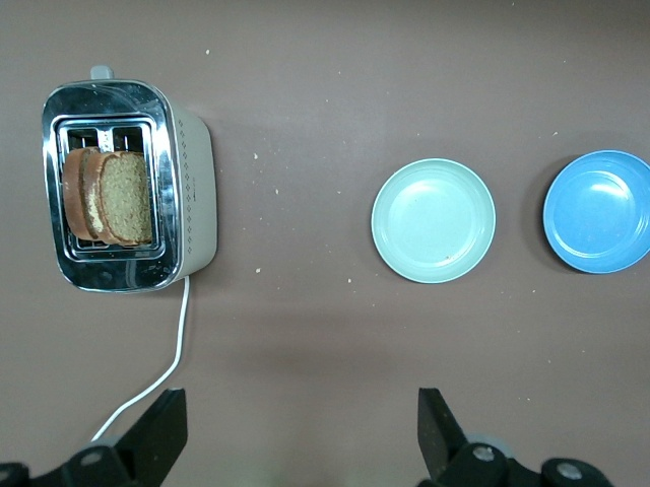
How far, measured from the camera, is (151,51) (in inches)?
24.12

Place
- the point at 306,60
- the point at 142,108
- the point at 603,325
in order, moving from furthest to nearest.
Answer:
the point at 603,325
the point at 306,60
the point at 142,108

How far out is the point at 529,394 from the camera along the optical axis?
2.240ft

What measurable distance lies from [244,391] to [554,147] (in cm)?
65.8

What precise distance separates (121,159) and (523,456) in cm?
79.1

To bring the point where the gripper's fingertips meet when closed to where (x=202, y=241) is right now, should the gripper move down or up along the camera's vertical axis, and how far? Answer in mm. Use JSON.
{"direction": "up", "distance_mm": 71}

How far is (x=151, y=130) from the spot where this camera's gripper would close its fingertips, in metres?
0.400

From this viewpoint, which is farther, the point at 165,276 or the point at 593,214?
the point at 593,214

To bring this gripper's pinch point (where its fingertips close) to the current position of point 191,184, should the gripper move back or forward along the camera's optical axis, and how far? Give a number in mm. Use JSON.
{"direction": "forward", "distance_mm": 343}

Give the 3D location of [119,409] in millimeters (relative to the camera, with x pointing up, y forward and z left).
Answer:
(-278, 670, 359)

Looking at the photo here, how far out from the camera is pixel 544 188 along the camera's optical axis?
2.110ft

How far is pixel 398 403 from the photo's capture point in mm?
682

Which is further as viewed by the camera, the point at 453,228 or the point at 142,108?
the point at 453,228

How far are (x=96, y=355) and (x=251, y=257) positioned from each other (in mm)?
316

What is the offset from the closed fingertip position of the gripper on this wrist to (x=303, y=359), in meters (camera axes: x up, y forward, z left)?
(-0.129, 0.507, 0.032)

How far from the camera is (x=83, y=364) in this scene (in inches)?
26.25

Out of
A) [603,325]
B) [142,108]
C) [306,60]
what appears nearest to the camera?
[142,108]

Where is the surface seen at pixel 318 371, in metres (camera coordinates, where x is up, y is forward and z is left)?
(-0.213, 0.674, 0.017)

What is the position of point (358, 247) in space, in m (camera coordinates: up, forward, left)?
(0.001, 0.651, -0.049)

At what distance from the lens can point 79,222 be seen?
0.425 m

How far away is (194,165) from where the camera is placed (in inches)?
20.71

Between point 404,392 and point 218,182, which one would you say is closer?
point 218,182

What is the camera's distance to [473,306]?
665mm

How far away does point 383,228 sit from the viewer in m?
0.636

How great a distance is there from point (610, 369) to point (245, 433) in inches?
25.48

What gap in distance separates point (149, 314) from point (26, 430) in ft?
1.001

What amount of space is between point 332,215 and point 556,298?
405 mm
